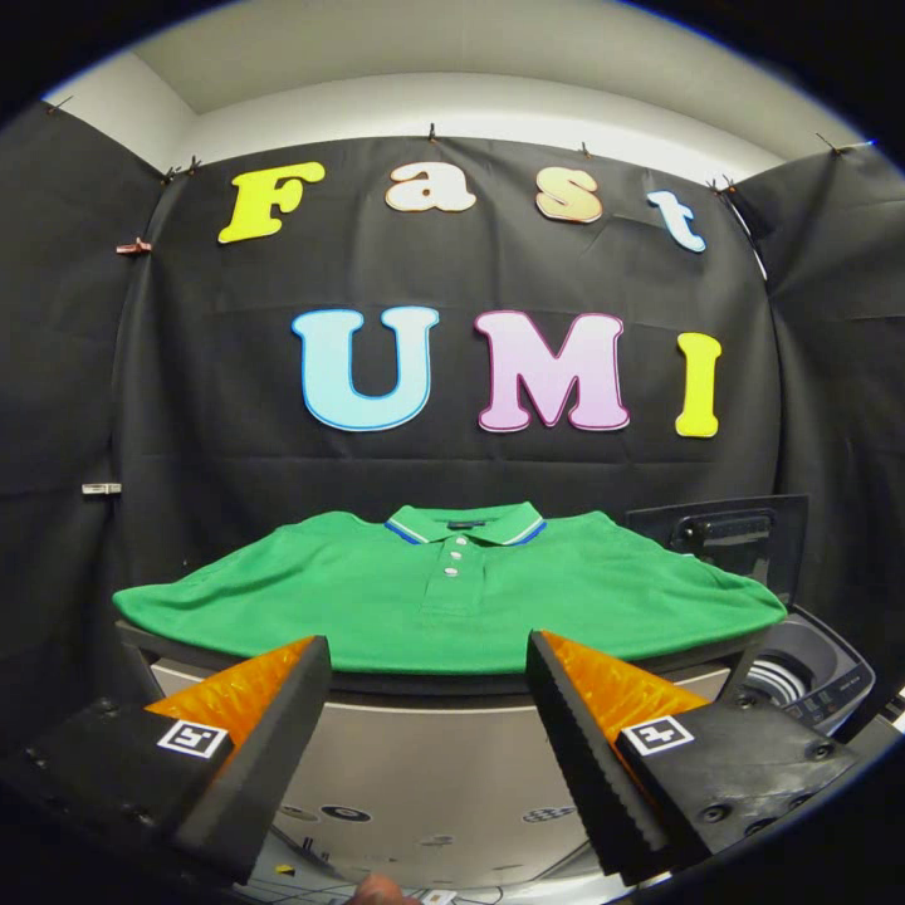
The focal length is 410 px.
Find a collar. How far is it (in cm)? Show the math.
Location: (514, 523)
Edge pixels: (387, 527), (546, 523)
Span in the image = √((546 − 387)² + (527 − 523)²) = 159 px
True span ≈ 16.4 cm
Depth = focal length × true span / span in the image = 410 × 16.4 / 159 = 42.3 cm
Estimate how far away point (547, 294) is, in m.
0.901
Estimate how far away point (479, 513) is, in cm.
47.9
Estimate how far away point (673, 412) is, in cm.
92.7
